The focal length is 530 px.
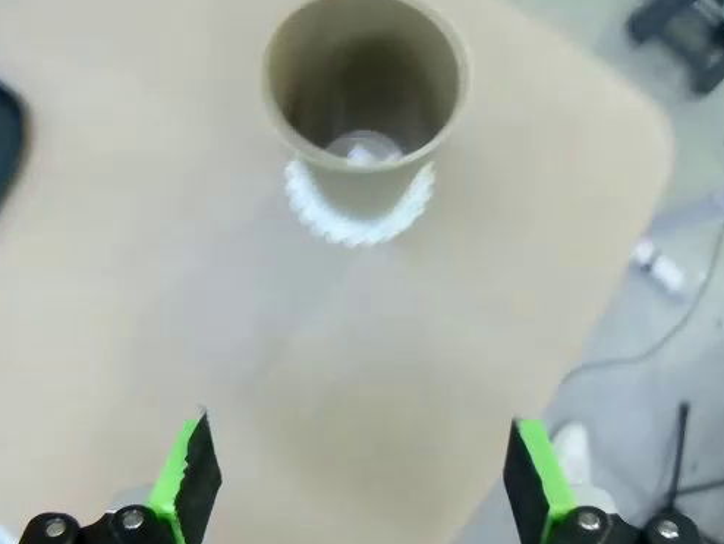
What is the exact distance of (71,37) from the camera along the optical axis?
371mm

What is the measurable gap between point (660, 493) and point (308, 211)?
1432 millimetres

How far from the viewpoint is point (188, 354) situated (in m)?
0.350

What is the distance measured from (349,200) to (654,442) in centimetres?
138.4

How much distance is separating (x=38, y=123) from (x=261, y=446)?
0.308 m

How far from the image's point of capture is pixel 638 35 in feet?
4.181

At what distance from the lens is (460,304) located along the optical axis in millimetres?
356

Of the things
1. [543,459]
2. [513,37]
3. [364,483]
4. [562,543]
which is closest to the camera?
[562,543]

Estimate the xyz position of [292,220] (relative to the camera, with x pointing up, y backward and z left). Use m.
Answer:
(0.035, -0.358, 0.047)

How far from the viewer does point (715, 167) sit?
1.288m

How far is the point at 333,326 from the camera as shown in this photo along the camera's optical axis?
353 mm

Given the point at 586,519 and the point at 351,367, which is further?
the point at 351,367

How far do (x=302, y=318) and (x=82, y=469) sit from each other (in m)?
0.206

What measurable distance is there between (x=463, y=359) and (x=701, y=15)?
1644mm

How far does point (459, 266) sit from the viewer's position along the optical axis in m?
0.358

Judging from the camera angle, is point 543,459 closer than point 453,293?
Yes

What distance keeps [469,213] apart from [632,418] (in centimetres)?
121.1

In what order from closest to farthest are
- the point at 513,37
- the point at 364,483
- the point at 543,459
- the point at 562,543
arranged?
the point at 562,543 → the point at 543,459 → the point at 364,483 → the point at 513,37

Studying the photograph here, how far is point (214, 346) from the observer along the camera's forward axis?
0.350 m

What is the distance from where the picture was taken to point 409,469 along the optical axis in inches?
13.62

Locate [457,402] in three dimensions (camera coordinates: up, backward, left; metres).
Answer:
(-0.088, -0.350, -0.066)

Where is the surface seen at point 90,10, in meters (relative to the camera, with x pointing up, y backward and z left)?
(0.224, -0.374, 0.230)
